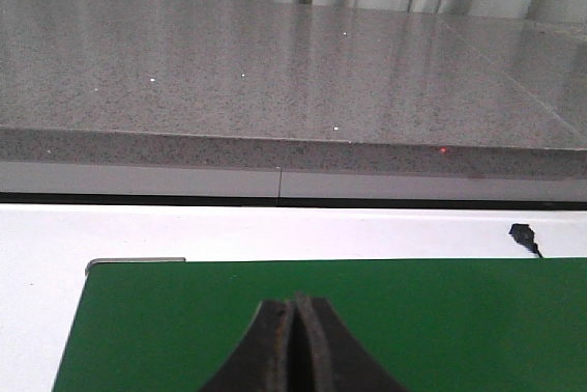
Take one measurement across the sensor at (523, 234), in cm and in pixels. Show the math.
Actual span: about 4.0 cm
Endpoints: (513, 224), (538, 249)
Apparent span = sqrt((538 - 513)^2 + (249 - 224)^2) = 35 px
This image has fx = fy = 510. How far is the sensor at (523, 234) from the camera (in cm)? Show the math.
Depth = focal length * actual span / apparent span = 510 * 4.0 / 35 = 58.3 cm
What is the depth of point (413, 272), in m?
0.446
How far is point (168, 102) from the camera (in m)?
0.626
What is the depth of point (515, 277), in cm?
45.1
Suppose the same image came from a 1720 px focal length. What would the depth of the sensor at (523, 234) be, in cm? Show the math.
Depth = focal length * actual span / apparent span = 1720 * 4.0 / 35 = 196.6 cm
